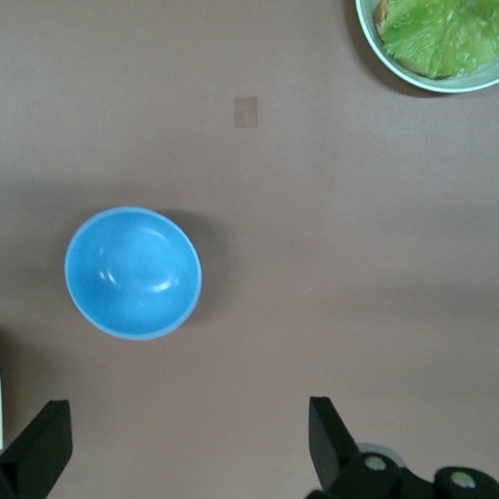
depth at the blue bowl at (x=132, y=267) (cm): 44.8
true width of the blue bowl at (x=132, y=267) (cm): 13.4
